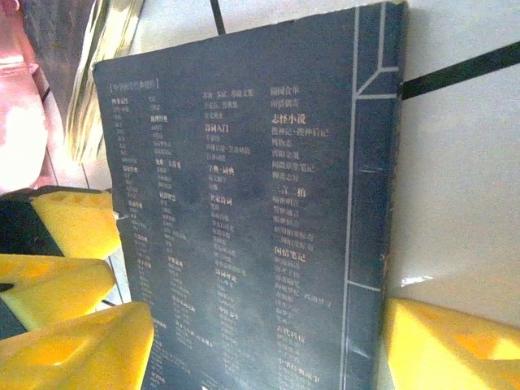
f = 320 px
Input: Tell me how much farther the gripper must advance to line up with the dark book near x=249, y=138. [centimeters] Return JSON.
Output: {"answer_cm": 2.6}
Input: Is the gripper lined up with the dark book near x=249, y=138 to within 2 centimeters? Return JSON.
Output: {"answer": false}
